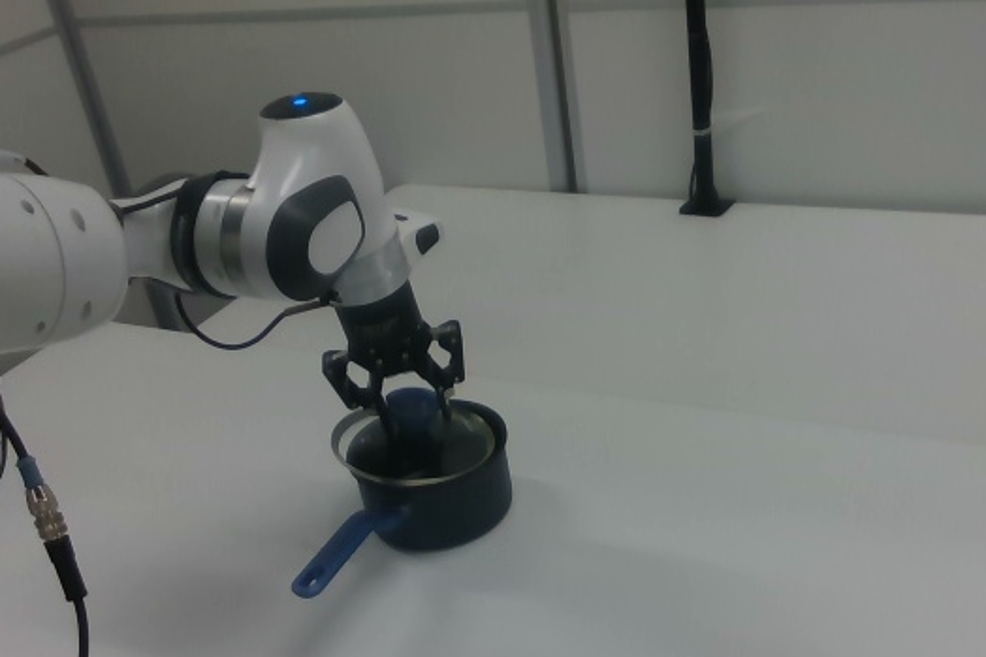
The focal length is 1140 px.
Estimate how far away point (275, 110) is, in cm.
93.6
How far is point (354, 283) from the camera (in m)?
1.014
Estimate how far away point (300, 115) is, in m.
0.921
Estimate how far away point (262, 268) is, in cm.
89.8
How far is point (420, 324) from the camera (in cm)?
109.4
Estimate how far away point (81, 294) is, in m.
0.708
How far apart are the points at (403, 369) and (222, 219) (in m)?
0.268
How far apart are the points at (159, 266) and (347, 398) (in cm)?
25.3
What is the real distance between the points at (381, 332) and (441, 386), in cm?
10.5
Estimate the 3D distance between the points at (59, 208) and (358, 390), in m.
0.474
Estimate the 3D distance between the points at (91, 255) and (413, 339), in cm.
42.3
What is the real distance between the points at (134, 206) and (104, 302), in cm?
20.7
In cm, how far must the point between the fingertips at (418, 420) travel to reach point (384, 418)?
3.8
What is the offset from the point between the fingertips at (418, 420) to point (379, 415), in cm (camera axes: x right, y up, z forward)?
-3.7, 0.5, -2.5
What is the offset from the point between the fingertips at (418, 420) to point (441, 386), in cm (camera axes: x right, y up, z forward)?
2.7, 3.3, -4.0
